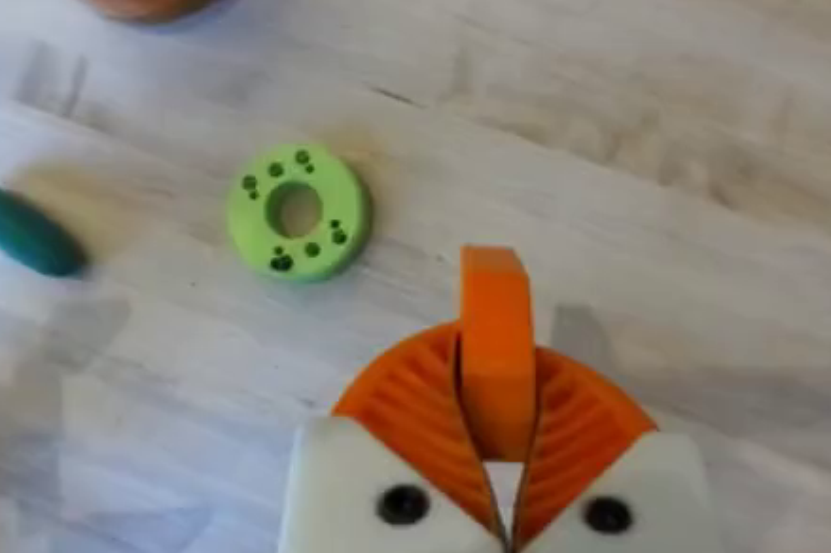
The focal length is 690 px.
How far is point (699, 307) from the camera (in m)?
0.44
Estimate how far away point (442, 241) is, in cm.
45.5
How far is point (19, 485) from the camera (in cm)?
46.0
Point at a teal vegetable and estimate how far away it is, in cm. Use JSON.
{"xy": [23, 231], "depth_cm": 44.4}
